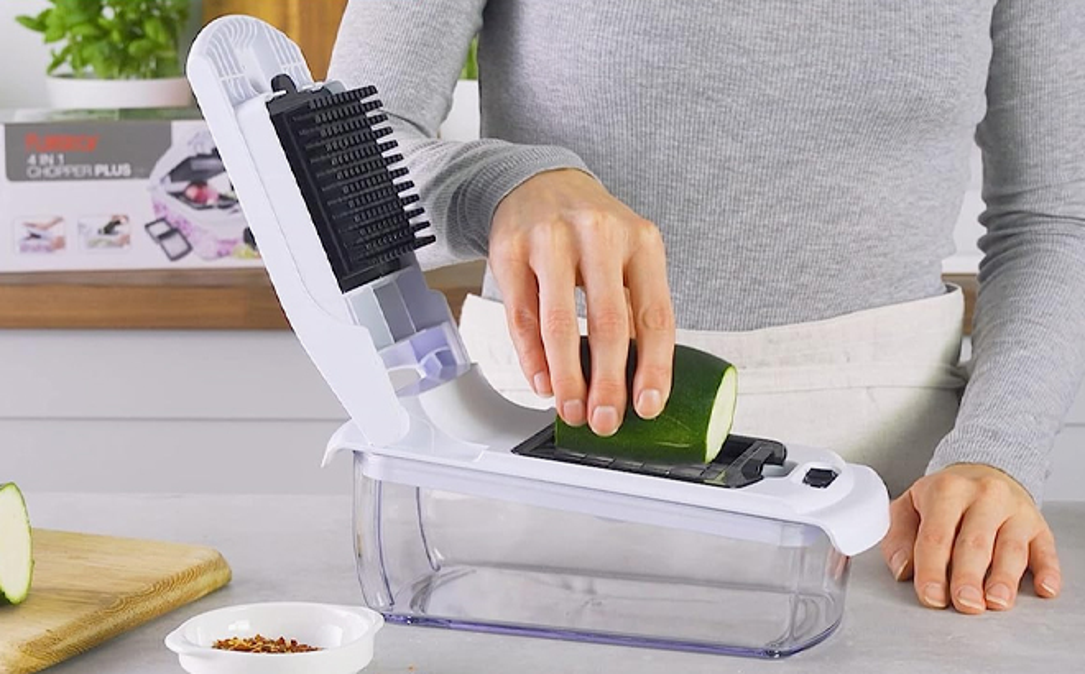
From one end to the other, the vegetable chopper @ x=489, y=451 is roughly 0.44 metres.
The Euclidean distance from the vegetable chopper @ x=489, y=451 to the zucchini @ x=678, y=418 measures 0.10 metres.
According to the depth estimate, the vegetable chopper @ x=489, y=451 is 1.27 metres from the camera.
